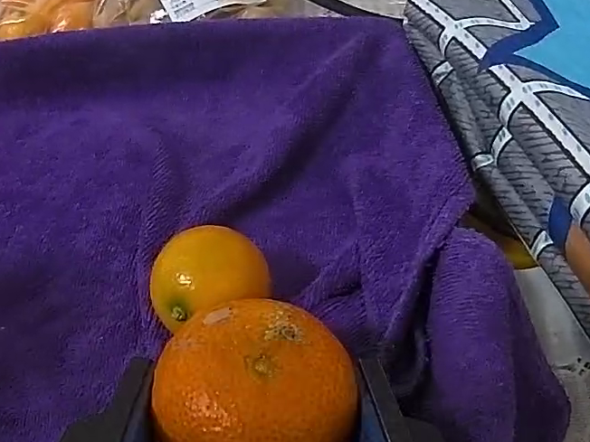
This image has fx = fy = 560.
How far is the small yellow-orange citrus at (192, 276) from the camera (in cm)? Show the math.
Real size ≈ 3.2 cm
Opposite edges: (149, 293), (260, 251)
Apparent size = √((260 − 149)² + (293 − 251)²) = 119 px
Distance from the camera = focal length × real size ÷ apparent size = 560 × 3.2 ÷ 119 = 15.1 cm
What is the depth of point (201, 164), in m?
0.21
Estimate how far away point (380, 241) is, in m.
0.17
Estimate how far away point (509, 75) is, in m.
0.17
